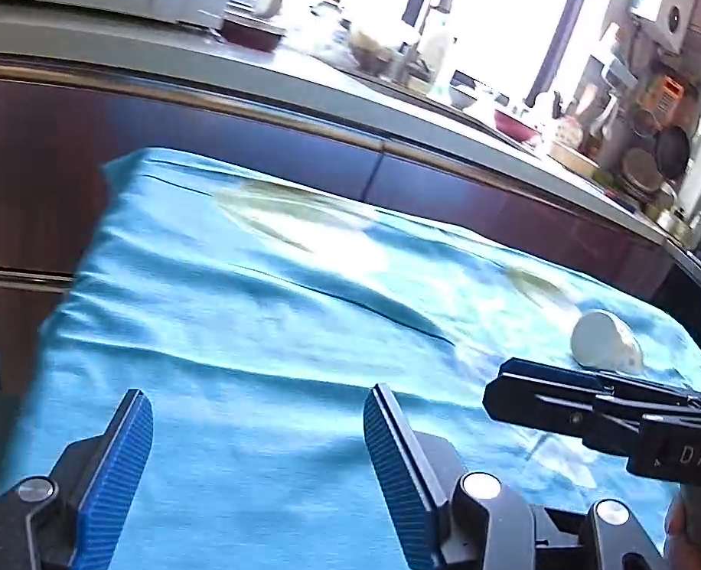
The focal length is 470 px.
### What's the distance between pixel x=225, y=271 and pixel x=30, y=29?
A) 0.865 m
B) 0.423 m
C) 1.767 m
B) 0.423 m

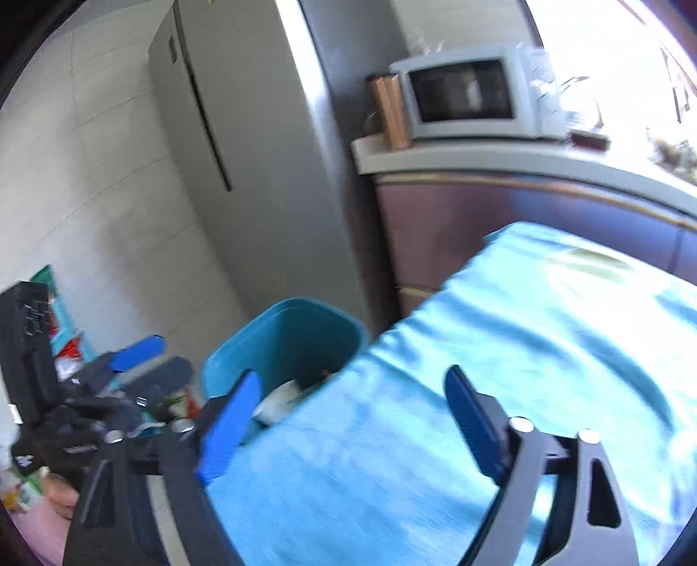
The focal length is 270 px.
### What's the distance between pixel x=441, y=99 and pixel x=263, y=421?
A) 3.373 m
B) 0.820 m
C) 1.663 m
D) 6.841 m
B) 0.820 m

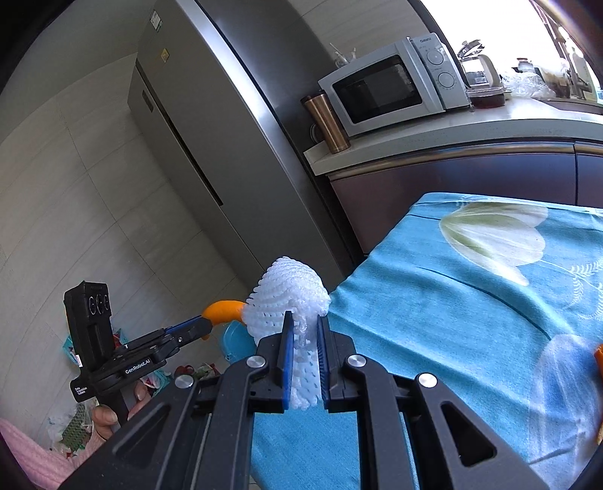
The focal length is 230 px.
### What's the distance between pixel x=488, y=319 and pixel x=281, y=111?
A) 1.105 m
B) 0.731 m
B) 0.731 m

